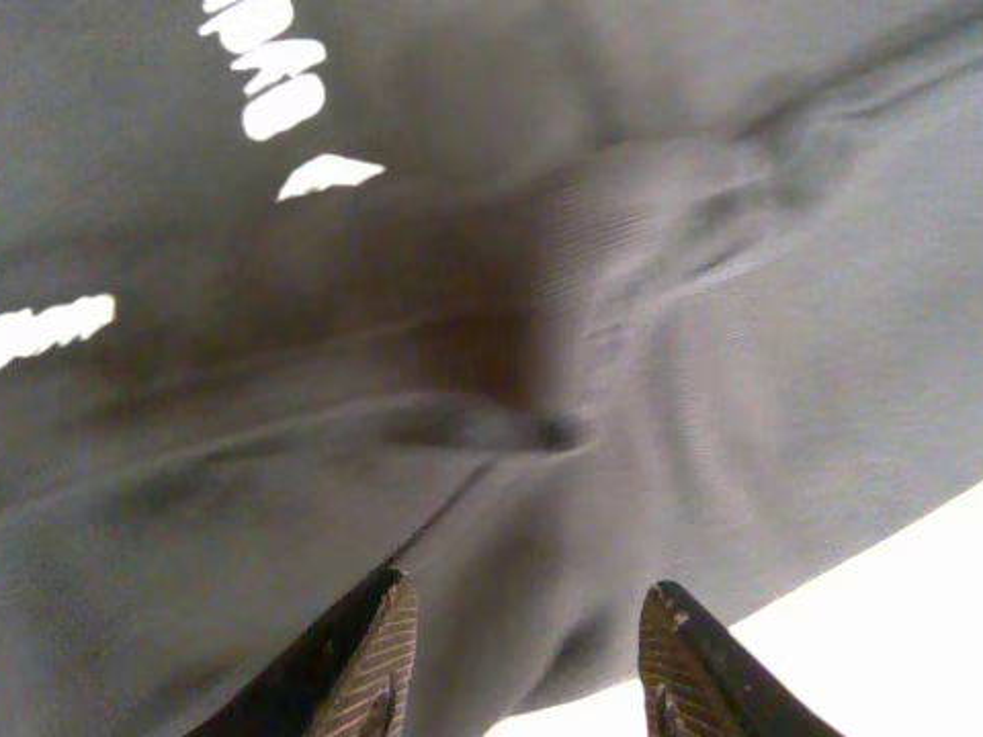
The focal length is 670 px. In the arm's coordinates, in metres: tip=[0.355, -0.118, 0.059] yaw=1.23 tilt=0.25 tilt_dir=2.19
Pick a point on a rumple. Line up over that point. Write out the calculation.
Rumple: pixel (572, 389)
Spot straight below the gripper: (490, 441)
Offset right in the image ≈ 0.020 m
Offset up in the image ≈ 0.012 m
Image right, in the arm's axes = (cos(yaw), sin(yaw)) = (cos(1.23), sin(1.23)) = (0.334, 0.942)
Image up, in the arm's axes = (-sin(yaw), cos(yaw)) = (-0.942, 0.334)
Move = offset right × image right + offset up × image up = 0.020 × (0.334, 0.942) + 0.012 × (-0.942, 0.334) = (-0.005, 0.023) m
Target = tip + move = (0.355, -0.118) + (-0.005, 0.023) = (0.350, -0.095) m
Distance to move = √((-0.005)² + 0.023²) = 0.024 m
Lined up before the move (within 0.02 m)? 0.024 ≥ 0.02, so no
